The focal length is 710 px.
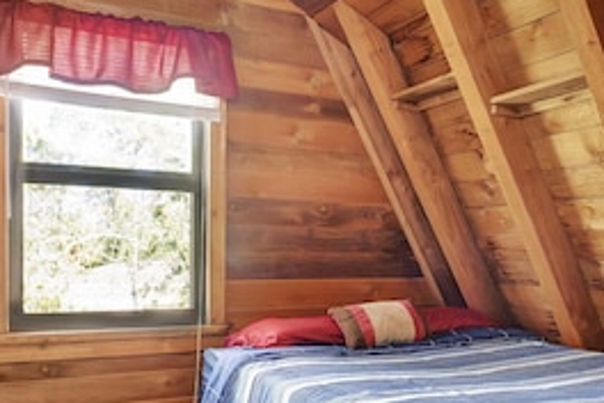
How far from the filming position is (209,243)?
3.21m

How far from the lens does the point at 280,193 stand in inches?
133

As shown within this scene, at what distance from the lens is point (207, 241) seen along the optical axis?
3.21m

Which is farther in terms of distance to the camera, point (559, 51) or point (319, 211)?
point (319, 211)

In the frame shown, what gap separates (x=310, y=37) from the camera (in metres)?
3.47

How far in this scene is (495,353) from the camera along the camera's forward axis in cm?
279

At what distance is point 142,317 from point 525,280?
5.69ft

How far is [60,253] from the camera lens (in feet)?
9.87

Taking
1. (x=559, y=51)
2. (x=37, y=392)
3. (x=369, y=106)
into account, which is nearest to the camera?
(x=559, y=51)

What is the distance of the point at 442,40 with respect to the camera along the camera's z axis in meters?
2.63

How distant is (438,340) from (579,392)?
3.59 feet

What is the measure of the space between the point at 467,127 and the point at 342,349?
1080mm

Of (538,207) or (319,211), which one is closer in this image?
(538,207)

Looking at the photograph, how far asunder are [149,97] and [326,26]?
34.1 inches

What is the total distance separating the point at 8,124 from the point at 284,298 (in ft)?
4.44

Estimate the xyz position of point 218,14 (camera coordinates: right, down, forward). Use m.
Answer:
(-0.35, -0.81, 3.29)

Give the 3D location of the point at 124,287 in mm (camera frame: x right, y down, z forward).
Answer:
(-743, 373, 3122)

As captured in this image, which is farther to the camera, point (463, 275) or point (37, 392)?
point (463, 275)

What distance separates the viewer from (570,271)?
2.80m

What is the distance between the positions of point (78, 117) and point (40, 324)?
2.78 feet

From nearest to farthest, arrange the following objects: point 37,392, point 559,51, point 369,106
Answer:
point 559,51, point 37,392, point 369,106

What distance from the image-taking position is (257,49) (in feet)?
11.0

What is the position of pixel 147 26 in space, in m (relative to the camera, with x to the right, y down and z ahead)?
(-0.62, -0.71, 3.07)
